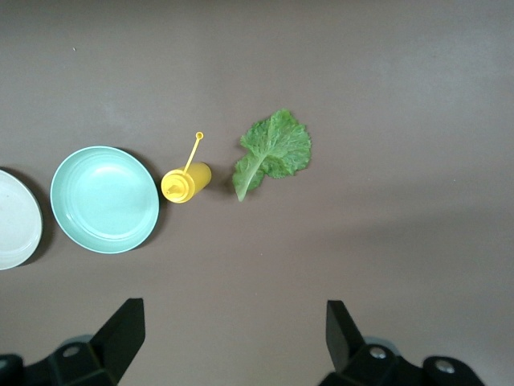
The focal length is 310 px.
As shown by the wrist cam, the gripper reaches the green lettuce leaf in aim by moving up.
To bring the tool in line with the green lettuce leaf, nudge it right.
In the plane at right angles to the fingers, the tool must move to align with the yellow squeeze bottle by 0.087m left and 0.047m up.
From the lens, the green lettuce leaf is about 0.539m away.
